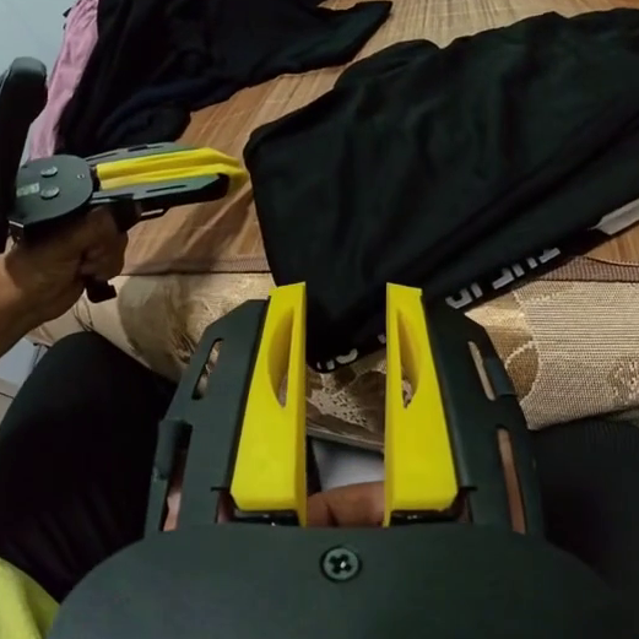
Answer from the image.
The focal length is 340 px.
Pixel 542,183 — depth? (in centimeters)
16.8 cm

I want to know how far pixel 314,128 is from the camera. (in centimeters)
26.6 cm

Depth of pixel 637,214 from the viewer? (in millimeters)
139 mm

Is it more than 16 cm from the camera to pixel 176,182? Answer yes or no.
yes

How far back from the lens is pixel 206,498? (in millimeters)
62 mm

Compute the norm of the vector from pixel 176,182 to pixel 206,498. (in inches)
8.1 in

